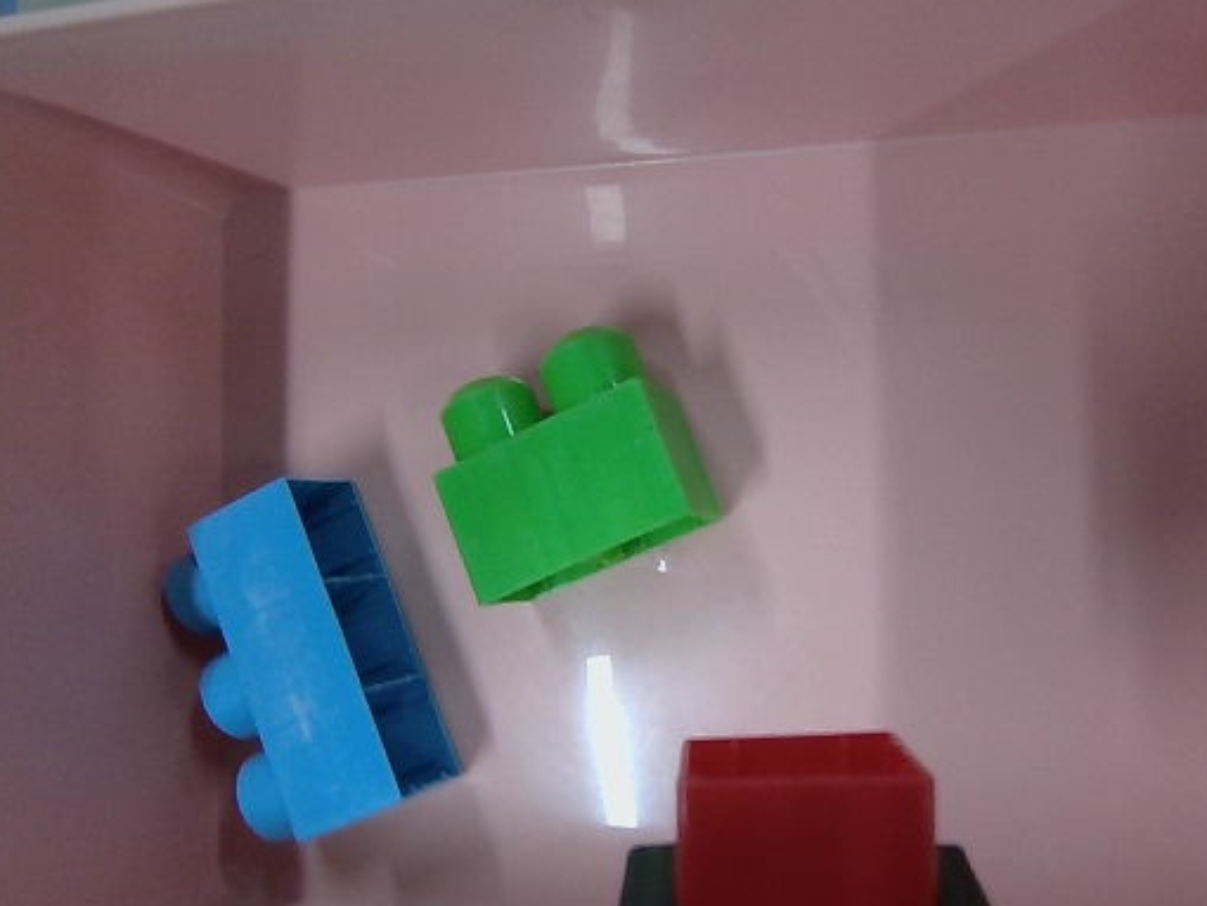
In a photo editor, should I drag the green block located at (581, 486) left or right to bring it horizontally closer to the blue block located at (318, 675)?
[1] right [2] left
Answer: 2
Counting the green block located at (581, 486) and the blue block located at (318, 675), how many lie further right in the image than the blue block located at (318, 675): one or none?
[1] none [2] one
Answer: 2
